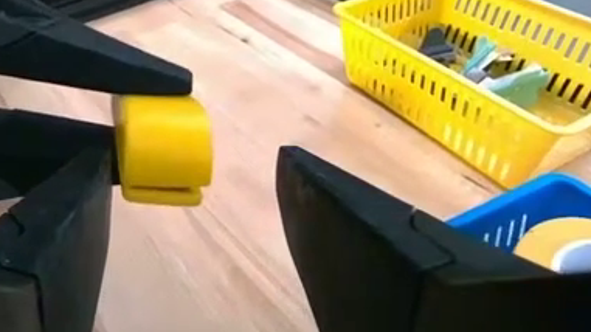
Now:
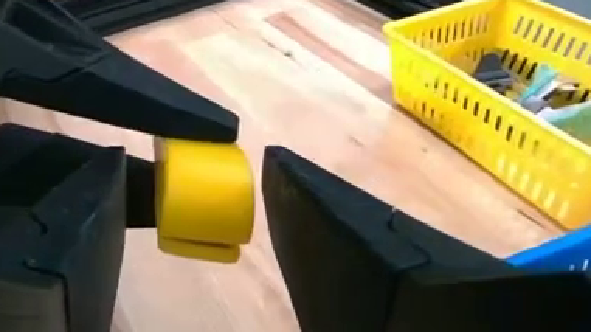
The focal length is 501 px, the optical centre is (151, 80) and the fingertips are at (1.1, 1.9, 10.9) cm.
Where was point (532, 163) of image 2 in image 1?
[475, 130]
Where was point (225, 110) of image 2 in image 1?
[178, 66]
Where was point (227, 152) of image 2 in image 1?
[183, 104]
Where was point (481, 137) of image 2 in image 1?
[429, 108]
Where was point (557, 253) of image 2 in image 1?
[497, 210]
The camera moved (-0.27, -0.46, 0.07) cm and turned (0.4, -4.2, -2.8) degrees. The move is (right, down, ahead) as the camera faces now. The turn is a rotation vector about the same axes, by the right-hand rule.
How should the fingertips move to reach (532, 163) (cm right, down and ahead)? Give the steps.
In image 1: (475, 130)
Lens distortion: small
With the camera's turn undone = (475, 130) rotated by (-0.4, 4.2, 2.8) degrees = (527, 154)
Disparity in y = 154 - 163 = -9 px, too small to triangulate
Estimated depth ~ 25.7 cm
Right of the camera ~ 19.8 cm
Down from the camera ~ 4.3 cm
From the fingertips = (right, down, depth) - fingertips = (19.8, 4.3, 25.7) - (1.1, 1.9, 10.9) = (18.7, 2.4, 14.8) cm
Is that point where the fingertips would close? no
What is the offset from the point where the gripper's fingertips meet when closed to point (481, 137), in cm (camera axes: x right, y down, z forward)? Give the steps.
In image 1: (429, 108)
Lens distortion: small
With the camera's turn undone = (429, 108) rotated by (-0.4, 4.2, 2.8) degrees = (477, 128)
Disparity in y = 128 - 137 = -9 px, too small to triangulate
Estimated depth ~ 28.6 cm
Right of the camera ~ 19.0 cm
Down from the camera ~ 3.3 cm
From the fingertips = (right, down, depth) - fingertips = (19.0, 3.3, 28.6) - (1.1, 1.9, 10.9) = (17.9, 1.4, 17.7) cm
Is that point where the fingertips would close? no
